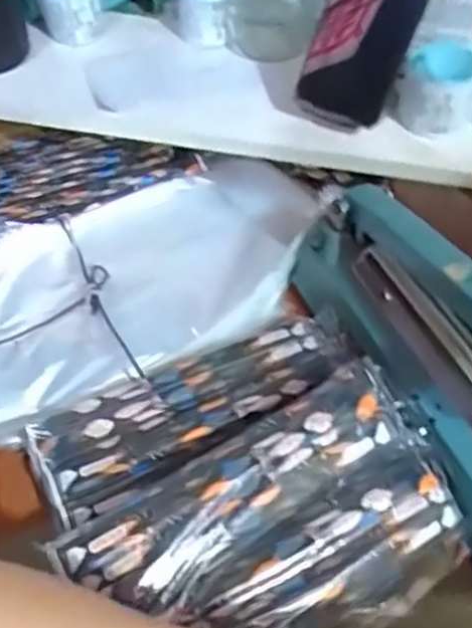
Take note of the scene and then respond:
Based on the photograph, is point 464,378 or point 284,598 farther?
point 464,378

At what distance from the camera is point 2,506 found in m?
0.508

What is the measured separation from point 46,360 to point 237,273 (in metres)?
0.179

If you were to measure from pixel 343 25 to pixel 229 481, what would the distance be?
15.30 inches

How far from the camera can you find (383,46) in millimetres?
579

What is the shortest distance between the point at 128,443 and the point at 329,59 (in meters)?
0.368

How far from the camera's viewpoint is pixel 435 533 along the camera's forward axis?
45.5 centimetres

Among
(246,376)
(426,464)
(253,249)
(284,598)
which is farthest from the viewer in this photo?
(253,249)

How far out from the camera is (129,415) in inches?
20.06

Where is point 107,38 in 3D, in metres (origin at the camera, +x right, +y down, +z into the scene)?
(-0.129, -0.276, 0.669)

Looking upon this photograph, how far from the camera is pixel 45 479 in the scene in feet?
1.571

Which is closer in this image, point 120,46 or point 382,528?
point 382,528

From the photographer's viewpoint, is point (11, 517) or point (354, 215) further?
point (354, 215)

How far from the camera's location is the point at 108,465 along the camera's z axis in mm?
481

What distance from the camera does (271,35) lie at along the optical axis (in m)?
0.695

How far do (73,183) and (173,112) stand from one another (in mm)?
124

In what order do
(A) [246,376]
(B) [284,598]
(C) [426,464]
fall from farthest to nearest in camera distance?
(A) [246,376]
(C) [426,464]
(B) [284,598]

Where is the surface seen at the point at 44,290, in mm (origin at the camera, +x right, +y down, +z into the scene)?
(-171, -21, 601)

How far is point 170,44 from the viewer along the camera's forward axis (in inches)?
26.94

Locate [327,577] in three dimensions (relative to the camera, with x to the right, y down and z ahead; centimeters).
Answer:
(5.5, 16.2, 43.1)

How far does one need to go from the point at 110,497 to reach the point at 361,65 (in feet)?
1.353

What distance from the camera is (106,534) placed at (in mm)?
426

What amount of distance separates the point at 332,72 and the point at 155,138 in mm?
166
